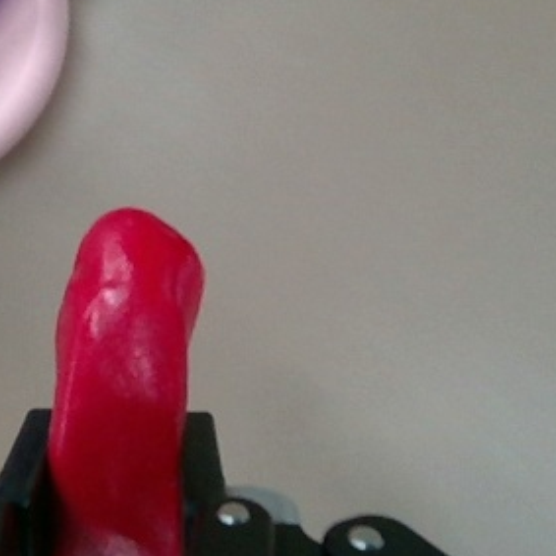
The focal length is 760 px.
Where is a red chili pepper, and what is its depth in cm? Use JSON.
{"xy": [132, 295], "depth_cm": 14.0}
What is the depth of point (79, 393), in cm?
13.6
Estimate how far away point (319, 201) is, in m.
0.430
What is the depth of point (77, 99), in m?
0.447
